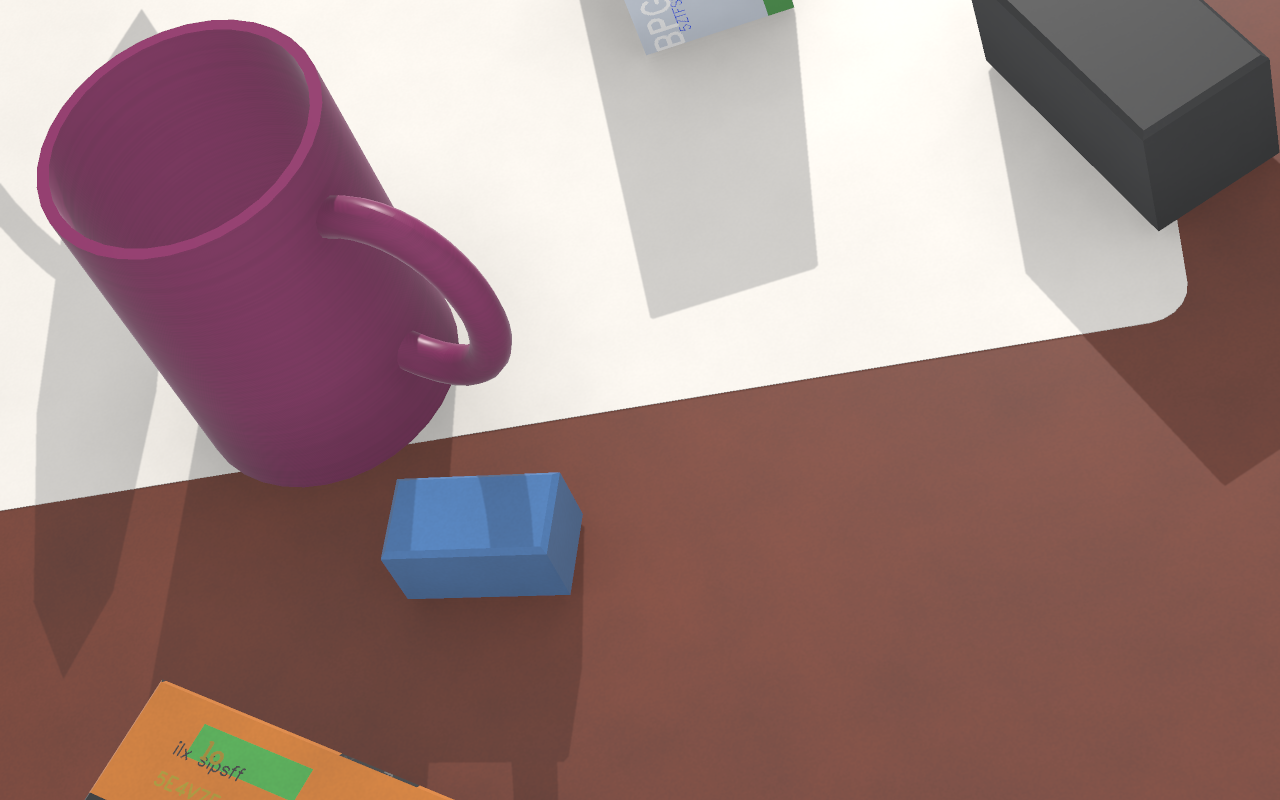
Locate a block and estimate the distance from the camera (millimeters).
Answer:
[483, 536], 590 millimeters

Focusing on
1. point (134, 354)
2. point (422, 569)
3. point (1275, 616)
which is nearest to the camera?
point (1275, 616)

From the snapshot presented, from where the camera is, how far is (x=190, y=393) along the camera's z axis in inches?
24.24

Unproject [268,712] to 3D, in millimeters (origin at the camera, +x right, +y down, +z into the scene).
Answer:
(-88, 74, 605)

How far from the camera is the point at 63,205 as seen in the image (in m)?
0.591

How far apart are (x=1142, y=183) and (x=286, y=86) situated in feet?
0.669

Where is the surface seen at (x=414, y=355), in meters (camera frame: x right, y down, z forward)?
(-0.055, -0.011, 0.619)

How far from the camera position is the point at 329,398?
61.3cm

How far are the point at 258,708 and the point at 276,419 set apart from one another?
0.226 feet

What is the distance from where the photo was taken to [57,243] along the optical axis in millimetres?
712

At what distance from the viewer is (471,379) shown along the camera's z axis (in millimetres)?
609

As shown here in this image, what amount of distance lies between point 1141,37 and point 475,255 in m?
0.181

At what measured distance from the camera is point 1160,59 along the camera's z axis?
0.595m

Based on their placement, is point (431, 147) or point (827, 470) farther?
point (431, 147)

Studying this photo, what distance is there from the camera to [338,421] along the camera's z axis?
24.41 inches

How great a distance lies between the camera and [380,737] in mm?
593

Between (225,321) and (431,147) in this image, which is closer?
(225,321)

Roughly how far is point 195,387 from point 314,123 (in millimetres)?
77
